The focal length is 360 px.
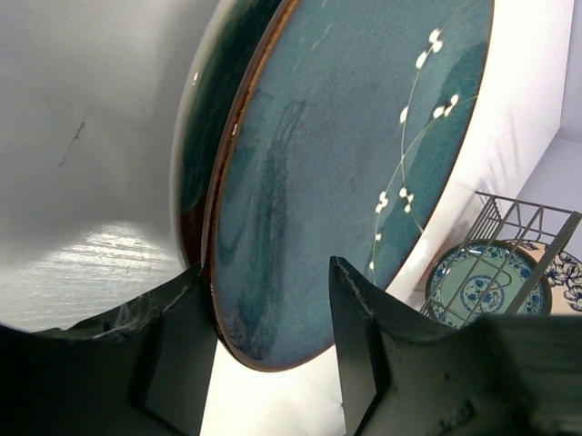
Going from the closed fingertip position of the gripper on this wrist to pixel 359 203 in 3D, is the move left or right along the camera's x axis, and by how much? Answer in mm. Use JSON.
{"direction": "right", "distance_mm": 46}

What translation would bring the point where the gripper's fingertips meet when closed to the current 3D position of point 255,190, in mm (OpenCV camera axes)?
(-8, -28, -14)

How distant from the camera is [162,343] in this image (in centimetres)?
7.8

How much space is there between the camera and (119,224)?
13.3 cm

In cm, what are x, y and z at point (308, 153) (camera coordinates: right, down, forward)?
(0.8, -3.0, 15.8)

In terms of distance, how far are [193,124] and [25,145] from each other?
0.048 metres

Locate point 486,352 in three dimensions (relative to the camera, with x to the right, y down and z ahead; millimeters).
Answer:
(20, 13, 36)

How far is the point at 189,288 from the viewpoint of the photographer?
0.102m

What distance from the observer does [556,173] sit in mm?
727

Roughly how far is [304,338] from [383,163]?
0.109m

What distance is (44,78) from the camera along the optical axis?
97mm

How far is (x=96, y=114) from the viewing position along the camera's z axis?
0.361 ft

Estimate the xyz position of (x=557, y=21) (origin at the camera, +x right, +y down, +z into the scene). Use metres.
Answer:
(0.290, -0.218, 0.386)

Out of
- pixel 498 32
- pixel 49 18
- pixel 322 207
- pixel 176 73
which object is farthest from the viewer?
pixel 498 32

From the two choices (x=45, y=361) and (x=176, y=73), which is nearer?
(x=45, y=361)

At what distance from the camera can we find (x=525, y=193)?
0.752 m

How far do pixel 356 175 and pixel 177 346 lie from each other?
0.137 meters

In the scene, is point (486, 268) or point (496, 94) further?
point (486, 268)

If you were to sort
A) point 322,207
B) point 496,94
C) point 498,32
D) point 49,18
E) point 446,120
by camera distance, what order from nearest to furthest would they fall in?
point 49,18
point 322,207
point 446,120
point 498,32
point 496,94

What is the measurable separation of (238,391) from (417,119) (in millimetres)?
226

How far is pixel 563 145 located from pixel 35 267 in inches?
35.62

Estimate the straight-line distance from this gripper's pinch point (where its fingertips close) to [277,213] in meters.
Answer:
0.021

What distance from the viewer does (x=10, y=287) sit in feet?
0.380

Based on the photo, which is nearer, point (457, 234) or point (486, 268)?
point (486, 268)

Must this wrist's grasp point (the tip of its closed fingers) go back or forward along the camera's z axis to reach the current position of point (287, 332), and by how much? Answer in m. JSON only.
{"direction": "forward", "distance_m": 0.032}

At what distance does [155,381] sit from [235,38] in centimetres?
8.7

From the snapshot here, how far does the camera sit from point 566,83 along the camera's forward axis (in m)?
0.548
